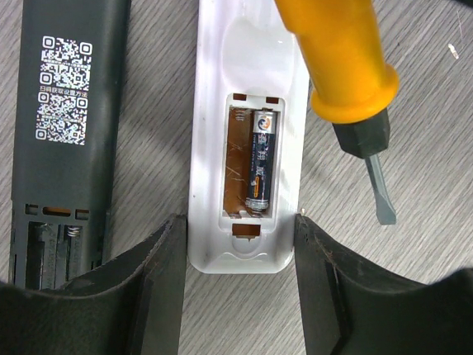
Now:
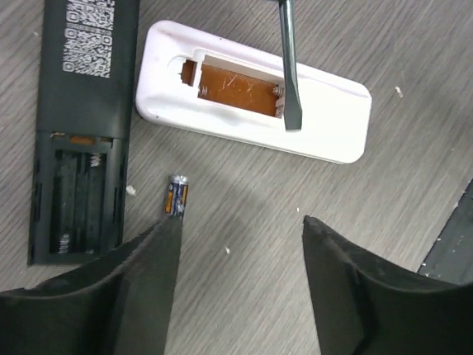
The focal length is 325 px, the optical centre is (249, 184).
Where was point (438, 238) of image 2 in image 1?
out of view
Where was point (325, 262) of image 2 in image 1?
on the gripper
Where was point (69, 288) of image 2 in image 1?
on the gripper
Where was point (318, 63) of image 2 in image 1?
hidden
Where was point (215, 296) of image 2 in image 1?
[201, 307]
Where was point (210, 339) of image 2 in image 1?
[198, 353]
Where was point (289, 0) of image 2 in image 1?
moved
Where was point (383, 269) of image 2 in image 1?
on the gripper
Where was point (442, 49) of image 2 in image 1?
out of view
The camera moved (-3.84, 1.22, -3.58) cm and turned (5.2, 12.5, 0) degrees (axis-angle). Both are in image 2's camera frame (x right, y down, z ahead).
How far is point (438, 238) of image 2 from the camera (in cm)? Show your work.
Match in image 1: out of view, so can't triangulate
Depth ≈ 24.0 cm
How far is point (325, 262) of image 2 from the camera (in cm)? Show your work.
Match in image 1: it moves with the camera, so can't triangulate
Depth ≈ 11.6 cm
